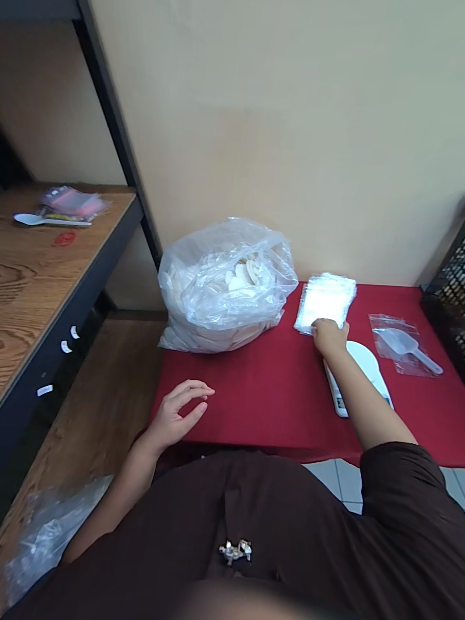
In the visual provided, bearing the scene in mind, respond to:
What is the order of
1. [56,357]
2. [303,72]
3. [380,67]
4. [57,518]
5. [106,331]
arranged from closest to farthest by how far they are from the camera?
[56,357] → [57,518] → [380,67] → [303,72] → [106,331]

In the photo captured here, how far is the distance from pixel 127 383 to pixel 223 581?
0.661 meters

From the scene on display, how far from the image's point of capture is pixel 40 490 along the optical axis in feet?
1.875

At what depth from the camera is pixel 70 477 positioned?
589mm

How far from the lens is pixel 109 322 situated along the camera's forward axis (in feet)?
3.000

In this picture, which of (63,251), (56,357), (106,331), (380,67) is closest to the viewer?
(56,357)

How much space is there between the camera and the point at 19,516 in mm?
555

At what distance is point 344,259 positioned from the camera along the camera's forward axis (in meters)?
0.758

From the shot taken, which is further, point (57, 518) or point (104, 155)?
point (104, 155)

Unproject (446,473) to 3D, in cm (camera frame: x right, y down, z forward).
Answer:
(113.9, 87.0, 121.4)

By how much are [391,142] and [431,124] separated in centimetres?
8.0

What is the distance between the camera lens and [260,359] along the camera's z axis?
1.952ft

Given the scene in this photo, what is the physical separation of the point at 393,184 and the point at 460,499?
160.0cm

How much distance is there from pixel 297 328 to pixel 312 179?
0.488m

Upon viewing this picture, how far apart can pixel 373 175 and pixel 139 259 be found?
85.2 cm

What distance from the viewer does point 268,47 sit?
59.4 centimetres

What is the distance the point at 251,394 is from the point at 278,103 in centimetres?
81.8

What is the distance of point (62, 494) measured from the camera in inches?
22.21

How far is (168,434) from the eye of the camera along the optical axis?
0.353 m

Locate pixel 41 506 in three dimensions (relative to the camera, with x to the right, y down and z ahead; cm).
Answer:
(-45.5, 47.0, 54.5)

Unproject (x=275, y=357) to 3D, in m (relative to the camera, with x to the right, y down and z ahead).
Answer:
(0.113, 0.123, 0.597)

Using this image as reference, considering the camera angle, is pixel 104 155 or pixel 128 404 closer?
pixel 104 155

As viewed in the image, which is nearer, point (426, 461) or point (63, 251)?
point (426, 461)
